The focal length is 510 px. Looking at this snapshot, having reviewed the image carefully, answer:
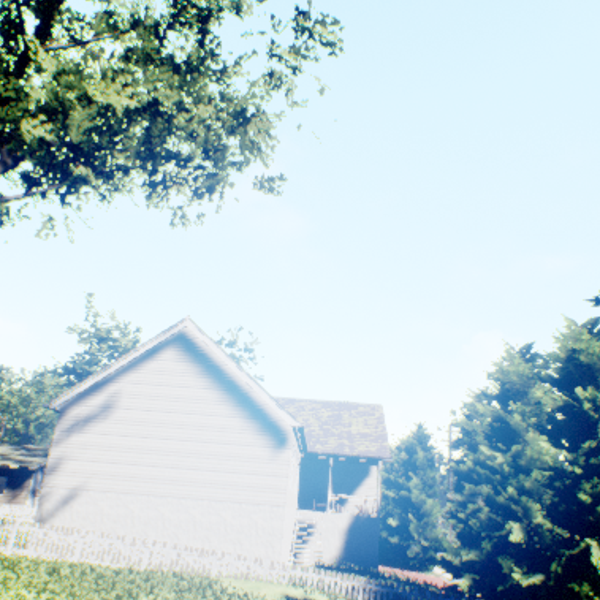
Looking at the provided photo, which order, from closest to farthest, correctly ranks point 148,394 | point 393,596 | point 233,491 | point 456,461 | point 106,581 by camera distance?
point 106,581
point 393,596
point 233,491
point 148,394
point 456,461

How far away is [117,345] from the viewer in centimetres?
4429

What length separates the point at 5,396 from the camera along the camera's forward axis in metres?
79.6

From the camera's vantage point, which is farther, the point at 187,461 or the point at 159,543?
the point at 187,461

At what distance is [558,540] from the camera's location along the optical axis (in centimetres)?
1400

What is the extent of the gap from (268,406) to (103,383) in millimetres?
7426

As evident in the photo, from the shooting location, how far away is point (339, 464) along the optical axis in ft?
106

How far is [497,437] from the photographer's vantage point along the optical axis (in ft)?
66.9

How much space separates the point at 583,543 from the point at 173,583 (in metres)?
12.0

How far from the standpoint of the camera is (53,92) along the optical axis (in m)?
19.3

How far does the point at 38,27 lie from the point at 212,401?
14.2 m

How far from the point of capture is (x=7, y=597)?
11.1m

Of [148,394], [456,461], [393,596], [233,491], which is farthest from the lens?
[456,461]

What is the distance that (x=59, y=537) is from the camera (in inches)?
729

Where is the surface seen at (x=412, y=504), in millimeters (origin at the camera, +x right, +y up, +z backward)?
(9480, -17379, -40830)

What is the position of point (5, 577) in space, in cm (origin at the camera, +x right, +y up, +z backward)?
(-818, -776, -1350)

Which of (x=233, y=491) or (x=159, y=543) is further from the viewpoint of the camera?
(x=233, y=491)

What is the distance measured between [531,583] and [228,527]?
11.4 m

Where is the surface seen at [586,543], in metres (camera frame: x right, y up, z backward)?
(7.81, -6.69, -12.99)

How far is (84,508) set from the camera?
20.3 metres

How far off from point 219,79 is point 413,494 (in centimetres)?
3465

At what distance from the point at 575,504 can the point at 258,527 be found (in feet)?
38.5
